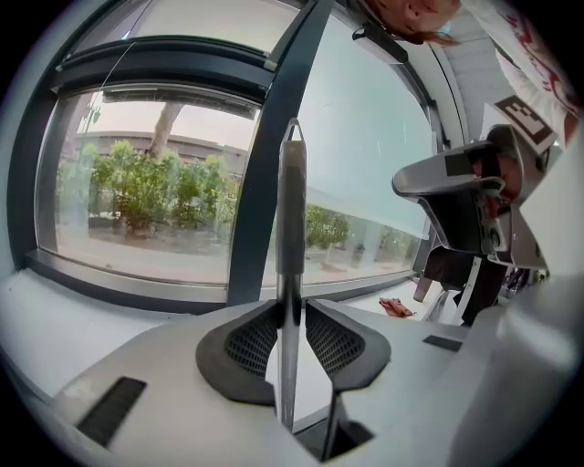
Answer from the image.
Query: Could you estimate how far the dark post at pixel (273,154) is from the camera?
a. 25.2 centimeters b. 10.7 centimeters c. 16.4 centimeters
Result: a. 25.2 centimeters
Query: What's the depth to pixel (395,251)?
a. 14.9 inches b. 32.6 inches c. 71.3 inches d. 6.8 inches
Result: b. 32.6 inches
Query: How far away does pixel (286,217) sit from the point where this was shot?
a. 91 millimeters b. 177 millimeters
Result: a. 91 millimeters
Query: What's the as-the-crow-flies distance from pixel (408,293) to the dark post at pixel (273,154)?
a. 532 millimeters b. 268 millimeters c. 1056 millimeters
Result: c. 1056 millimeters
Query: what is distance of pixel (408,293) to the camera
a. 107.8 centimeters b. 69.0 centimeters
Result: b. 69.0 centimeters
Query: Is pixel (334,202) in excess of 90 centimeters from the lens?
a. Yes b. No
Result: b. No
